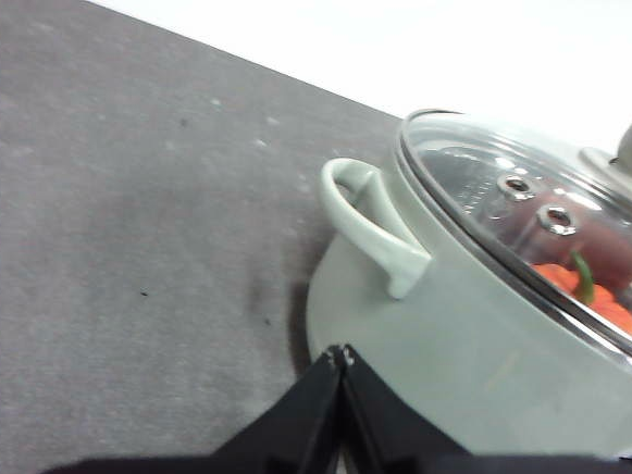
If the robot's leftward approach in the camera view was meant to end in line with the steamer at (x=473, y=349), which error did it make, stopped short or overshot? Answer: Overshot.
If the robot turns its camera a little to the left, does the orange pumpkin at (x=599, y=300) move toward the middle of the view? Answer: No.
Would a robot that believes the orange pumpkin at (x=599, y=300) is further right than the steamer at (x=473, y=349) in this view be mistaken? Answer: No.
If a photographer sorted just the orange pumpkin at (x=599, y=300) and the steamer at (x=473, y=349) into near and far layers, would the orange pumpkin at (x=599, y=300) go in the background or the foreground? Answer: The background.
